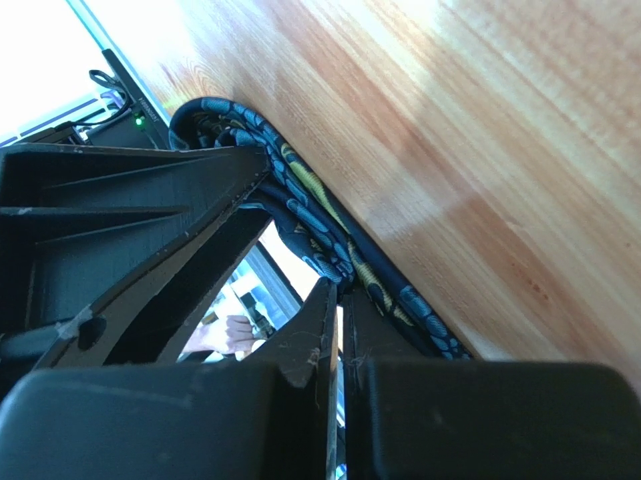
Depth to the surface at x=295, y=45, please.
About 0.10 m.

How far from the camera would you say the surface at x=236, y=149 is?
About 0.15 m.

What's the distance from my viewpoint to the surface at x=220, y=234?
About 0.17 m.

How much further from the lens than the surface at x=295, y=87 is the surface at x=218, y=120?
About 0.06 m.

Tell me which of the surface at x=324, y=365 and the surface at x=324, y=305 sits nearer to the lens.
The surface at x=324, y=365.

